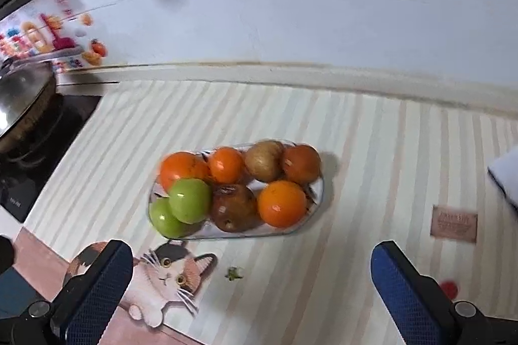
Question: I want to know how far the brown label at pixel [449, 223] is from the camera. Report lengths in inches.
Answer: 14.3 inches.

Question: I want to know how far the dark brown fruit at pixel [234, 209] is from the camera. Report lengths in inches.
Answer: 15.6 inches.

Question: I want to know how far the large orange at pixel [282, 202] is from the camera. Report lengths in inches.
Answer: 15.4 inches.

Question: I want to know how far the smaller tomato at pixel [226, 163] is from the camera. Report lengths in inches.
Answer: 17.6 inches.

